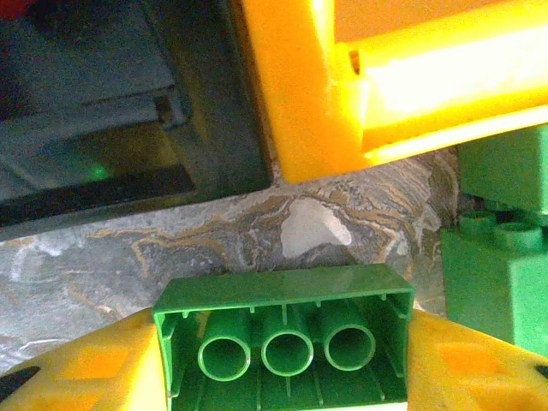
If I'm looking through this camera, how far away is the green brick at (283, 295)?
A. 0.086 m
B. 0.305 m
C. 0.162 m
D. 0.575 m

A

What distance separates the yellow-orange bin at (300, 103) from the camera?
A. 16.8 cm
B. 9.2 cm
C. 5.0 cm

C

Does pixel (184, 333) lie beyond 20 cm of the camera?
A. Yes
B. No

B

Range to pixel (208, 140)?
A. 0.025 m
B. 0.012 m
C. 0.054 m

C

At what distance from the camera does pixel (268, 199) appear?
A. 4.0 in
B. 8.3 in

A

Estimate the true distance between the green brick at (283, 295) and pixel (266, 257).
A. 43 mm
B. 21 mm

B

